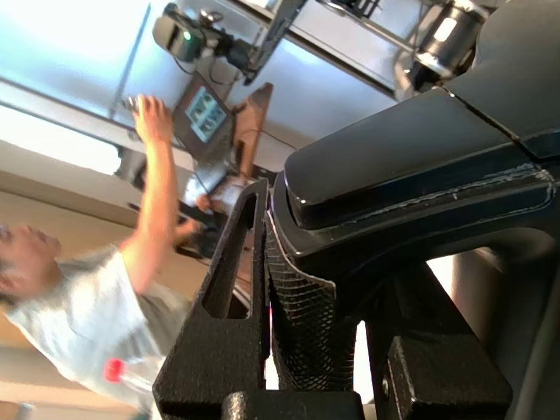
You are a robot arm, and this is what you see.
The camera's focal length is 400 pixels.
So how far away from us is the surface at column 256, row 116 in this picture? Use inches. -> About 46.5 in.
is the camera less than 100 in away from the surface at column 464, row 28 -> Yes.
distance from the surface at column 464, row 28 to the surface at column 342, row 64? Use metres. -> About 0.533 m.
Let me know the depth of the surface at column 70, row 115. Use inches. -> About 64.2 in.
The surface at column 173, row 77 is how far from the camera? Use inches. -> About 60.0 in.
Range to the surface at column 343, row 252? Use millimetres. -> About 82 mm.
